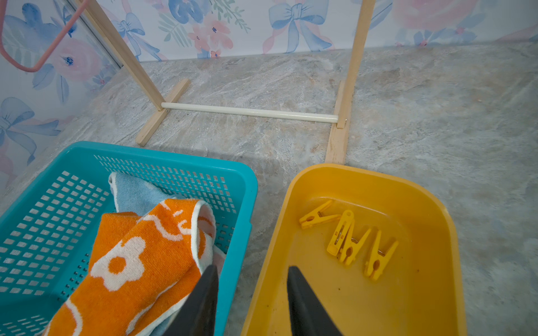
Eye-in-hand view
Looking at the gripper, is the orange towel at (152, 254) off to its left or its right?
left
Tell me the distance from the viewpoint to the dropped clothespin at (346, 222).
approximately 0.242 m
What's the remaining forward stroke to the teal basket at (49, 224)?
approximately 0.170 m
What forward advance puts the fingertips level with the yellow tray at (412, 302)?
approximately 0.061 m
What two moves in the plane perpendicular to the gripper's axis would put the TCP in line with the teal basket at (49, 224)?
0.341 m to the left, then 0.126 m down
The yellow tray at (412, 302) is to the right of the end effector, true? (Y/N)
Y
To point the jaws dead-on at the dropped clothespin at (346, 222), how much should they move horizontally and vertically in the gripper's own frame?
0.113 m to the right, then 0.078 m down
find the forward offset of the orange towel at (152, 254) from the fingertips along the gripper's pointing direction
approximately 0.080 m
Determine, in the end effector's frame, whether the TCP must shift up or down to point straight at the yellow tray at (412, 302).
down
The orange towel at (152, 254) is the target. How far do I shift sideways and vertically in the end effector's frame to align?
0.115 m to the left, then 0.083 m down
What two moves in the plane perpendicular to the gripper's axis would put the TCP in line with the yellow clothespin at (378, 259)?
0.144 m to the right, then 0.104 m down
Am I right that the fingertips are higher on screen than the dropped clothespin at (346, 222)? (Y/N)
N
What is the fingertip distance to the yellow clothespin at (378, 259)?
approximately 0.201 m
